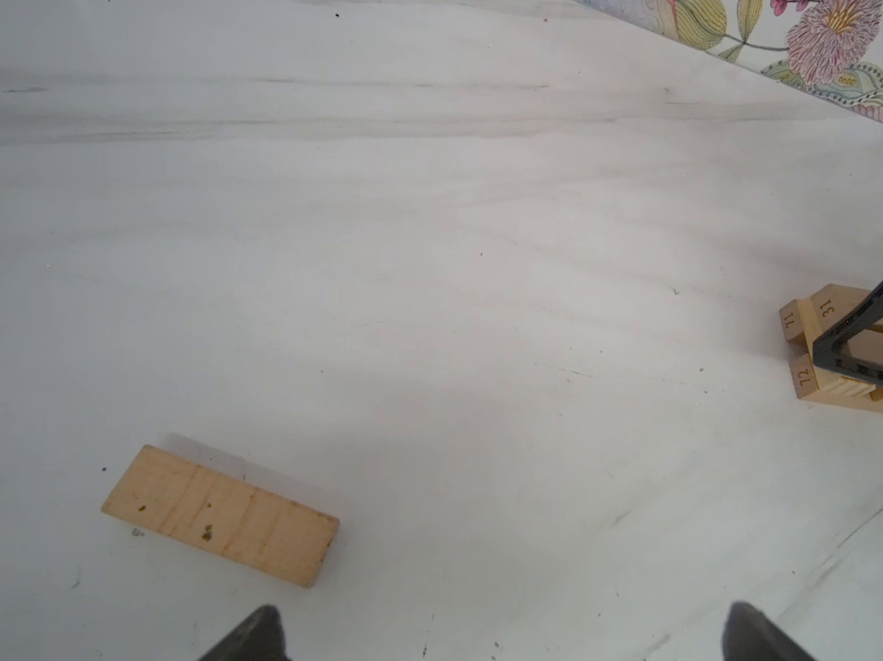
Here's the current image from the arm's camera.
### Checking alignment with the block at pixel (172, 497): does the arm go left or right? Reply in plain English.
Relative to the end effector, the block at pixel (172, 497) falls on the left.

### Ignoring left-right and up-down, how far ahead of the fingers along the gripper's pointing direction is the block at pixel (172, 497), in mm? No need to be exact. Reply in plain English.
Moving straight along its axis, the tool tip reaches the level of the block at pixel (172, 497) after 68 millimetres.

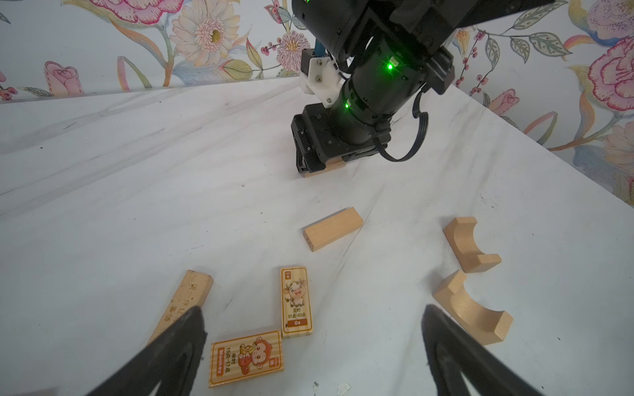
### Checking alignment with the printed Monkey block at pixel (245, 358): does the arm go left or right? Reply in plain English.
Relative to the end effector, the printed Monkey block at pixel (245, 358) falls on the left.

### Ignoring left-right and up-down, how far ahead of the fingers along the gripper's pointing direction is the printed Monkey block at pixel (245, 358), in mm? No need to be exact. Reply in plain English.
Moving straight along its axis, the tool tip reaches the level of the printed Monkey block at pixel (245, 358) after 49 millimetres.

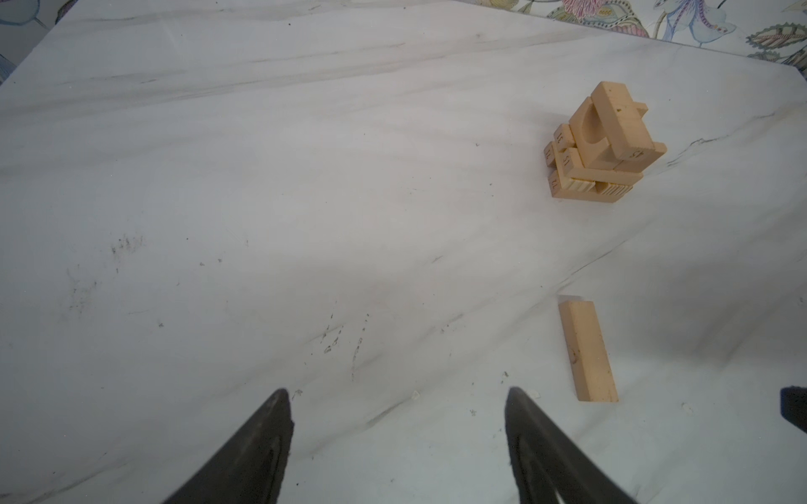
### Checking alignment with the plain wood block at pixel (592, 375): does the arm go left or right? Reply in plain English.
Relative to the end effector, the plain wood block at pixel (592, 375) falls on the right.

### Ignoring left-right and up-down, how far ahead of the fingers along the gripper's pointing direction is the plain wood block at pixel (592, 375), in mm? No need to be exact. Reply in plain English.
Moving straight along its axis, the tool tip reaches the level of the plain wood block at pixel (592, 375) after 95 millimetres.

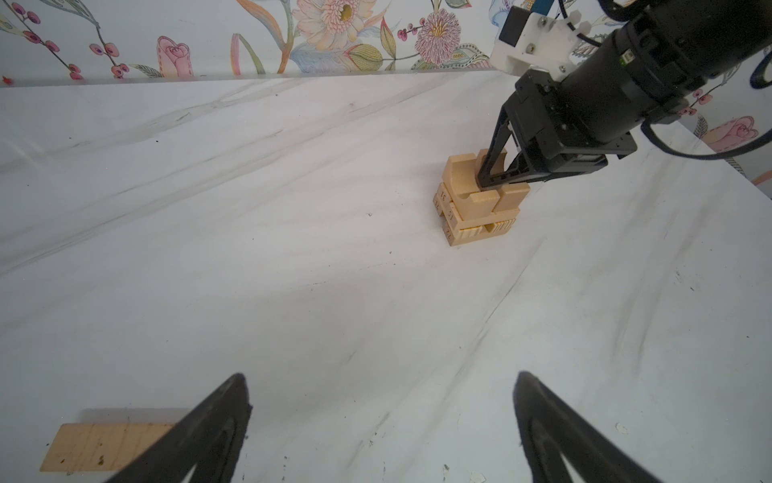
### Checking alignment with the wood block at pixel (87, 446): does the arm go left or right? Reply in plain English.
Relative to the end effector, the wood block at pixel (87, 446) falls on the left.

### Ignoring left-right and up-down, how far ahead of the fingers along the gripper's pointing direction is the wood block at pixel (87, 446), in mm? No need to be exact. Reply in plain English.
Moving straight along its axis, the tool tip reaches the level of the wood block at pixel (87, 446) after 44 millimetres.

